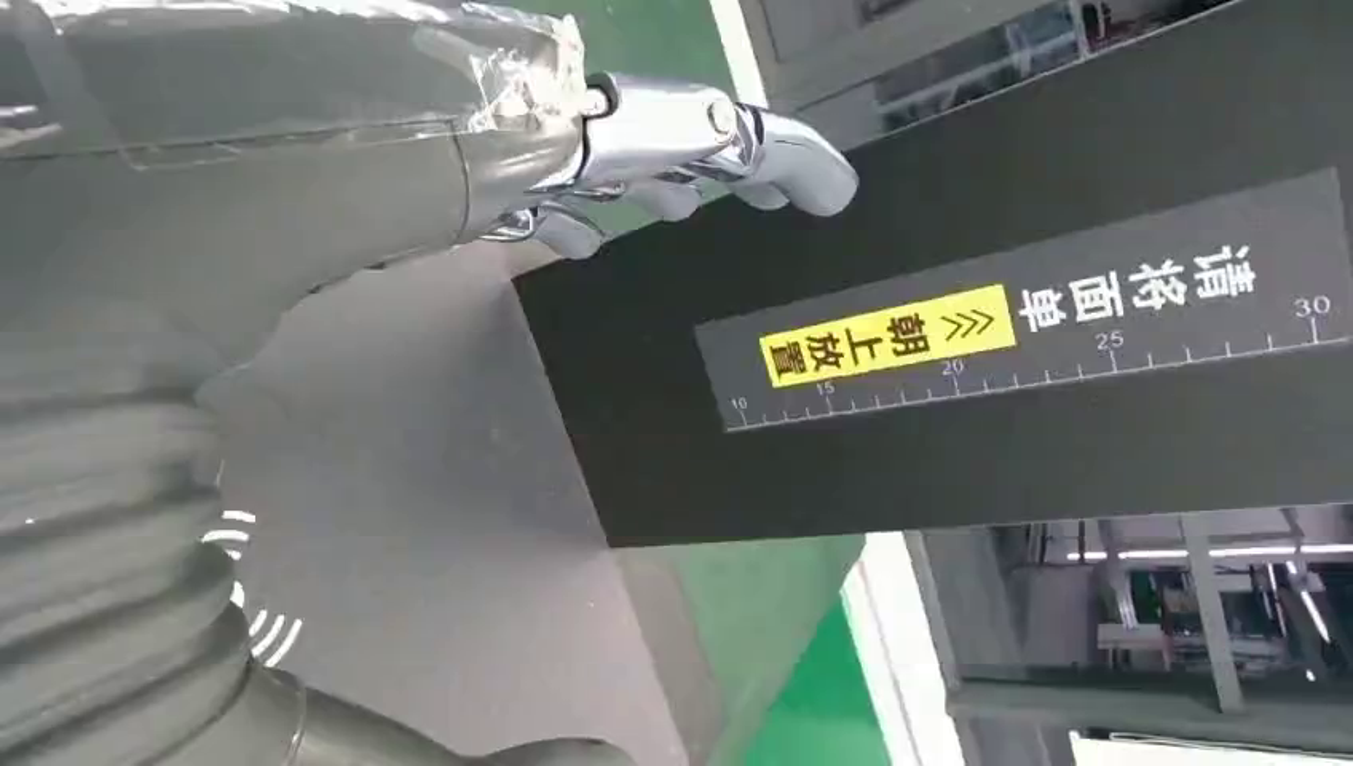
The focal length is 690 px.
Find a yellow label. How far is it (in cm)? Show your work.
Pixel: (951, 326)
Edges: (767, 368), (1008, 314)
Size in pixels = sqrt((1008 - 767)^2 + (368 - 314)^2) = 247 px
Physical size: about 9.2 cm
Distance = focal length * physical size / size in pixels = 690 * 9.2 / 247 = 25.7 cm
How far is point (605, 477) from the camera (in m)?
0.346
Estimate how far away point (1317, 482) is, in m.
0.202
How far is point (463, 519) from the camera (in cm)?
28.9
